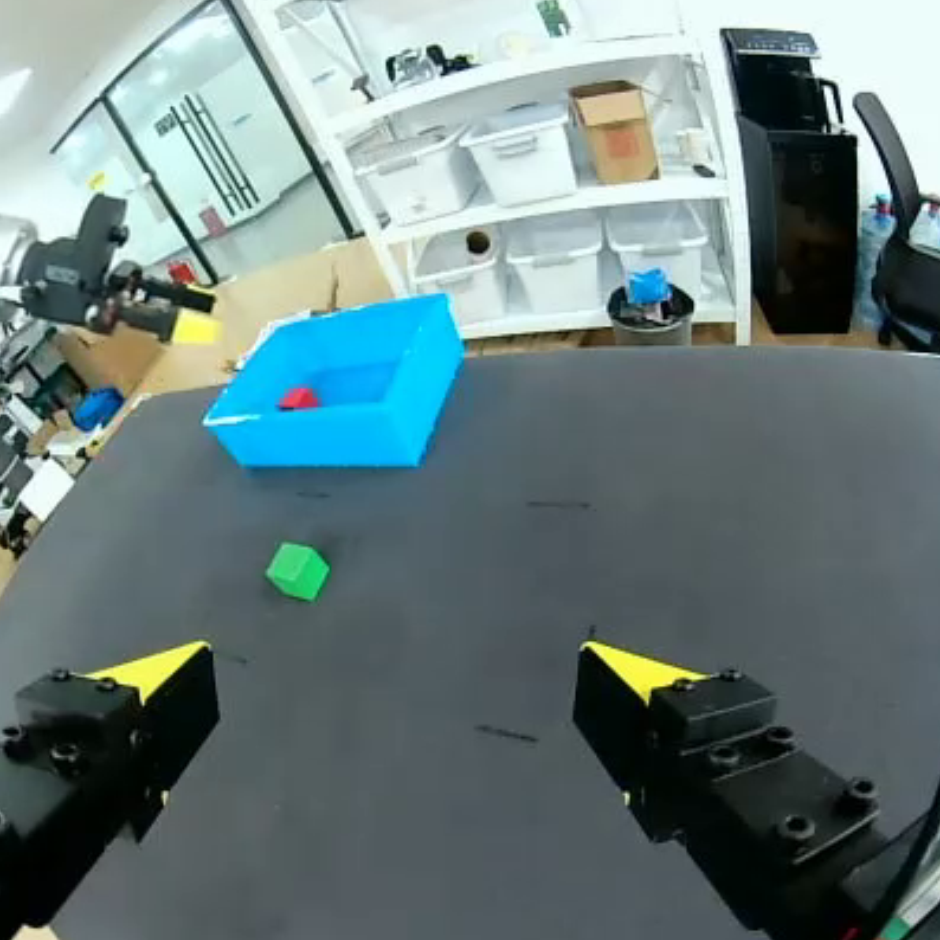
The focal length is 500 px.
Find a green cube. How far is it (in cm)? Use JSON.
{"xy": [299, 569], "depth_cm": 35.2}
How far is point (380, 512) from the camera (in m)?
0.40
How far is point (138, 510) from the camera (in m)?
0.55
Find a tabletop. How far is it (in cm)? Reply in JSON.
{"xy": [680, 514], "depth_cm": 29.3}
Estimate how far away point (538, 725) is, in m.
0.24
